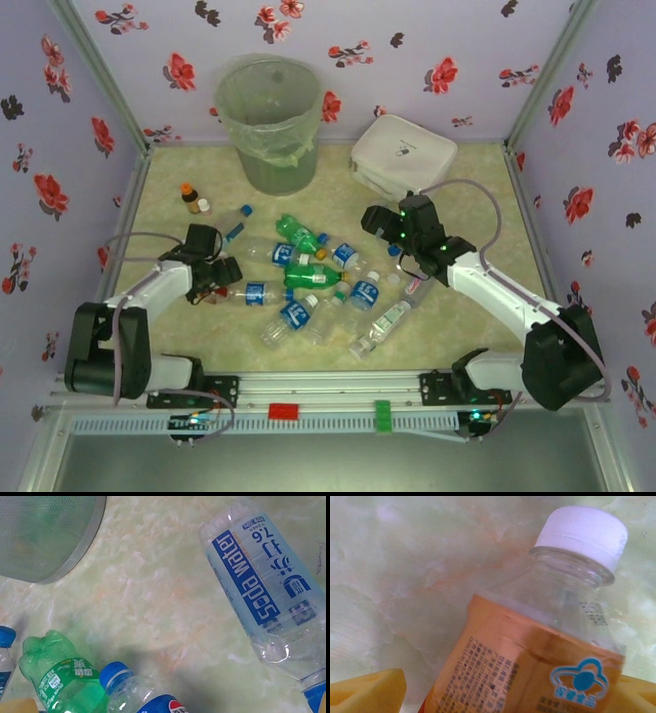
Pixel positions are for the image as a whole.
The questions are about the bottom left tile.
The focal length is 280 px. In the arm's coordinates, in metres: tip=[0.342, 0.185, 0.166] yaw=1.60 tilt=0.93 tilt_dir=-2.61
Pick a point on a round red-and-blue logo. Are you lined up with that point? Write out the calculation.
Round red-and-blue logo: at (183, 710)
Going straight down, the gripper lands at: (288, 702)
Error right in the picture ≈ -0.072 m
Error up in the picture ≈ -0.005 m
Picture right, in the arm's axes = (cos(yaw), sin(yaw)) = (cos(1.60), sin(1.60)) = (-0.029, 1.000)
Picture up, in the arm's axes = (-sin(yaw), cos(yaw)) = (-1.000, -0.029)
Move = error right × picture right + error up × picture up = -0.072 × (-0.029, 1.000) + (-0.005) × (-1.000, -0.029) = (0.007, -0.072) m
Target = tip + move = (0.342, 0.185) + (0.007, -0.072) = (0.349, 0.113) m
Distance to move = √(0.007² + (-0.072)²) = 0.072 m
Lined up (within 0.02 m)? 0.072 ≥ 0.02, so no
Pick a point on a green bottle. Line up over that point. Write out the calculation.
Green bottle: at (66, 690)
Going straight down, the gripper lands at: (288, 702)
Error right in the picture ≈ -0.185 m
Error up in the picture ≈ 0.014 m
Picture right, in the arm's axes = (cos(yaw), sin(yaw)) = (cos(1.60), sin(1.60)) = (-0.029, 1.000)
Picture up, in the arm's axes = (-sin(yaw), cos(yaw)) = (-1.000, -0.029)
Move = error right × picture right + error up × picture up = -0.185 × (-0.029, 1.000) + 0.014 × (-1.000, -0.029) = (-0.009, -0.185) m
Target = tip + move = (0.342, 0.185) + (-0.009, -0.185) = (0.333, 0.000) m
Distance to move = √((-0.009)² + (-0.185)²) = 0.185 m
Lined up before moving (within 0.02 m)? 0.185 ≥ 0.02, so no
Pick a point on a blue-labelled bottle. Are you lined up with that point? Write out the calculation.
Blue-labelled bottle: at (269, 591)
Going straight down, the gripper lands at: (288, 702)
Error right in the picture ≈ 0.012 m (measured parallel to the ground, though from here the point appears left of the landing spot)
Error up in the picture ≈ 0.069 m
Picture right, in the arm's axes = (cos(yaw), sin(yaw)) = (cos(1.60), sin(1.60)) = (-0.029, 1.000)
Picture up, in the arm's axes = (-sin(yaw), cos(yaw)) = (-1.000, -0.029)
Move = error right × picture right + error up × picture up = 0.012 × (-0.029, 1.000) + 0.069 × (-1.000, -0.029) = (-0.069, 0.010) m
Target = tip + move = (0.342, 0.185) + (-0.069, 0.010) = (0.273, 0.195) m
Distance to move = √((-0.069)² + 0.010²) = 0.070 m
Lined up (within 0.02 m)? 0.070 ≥ 0.02, so no
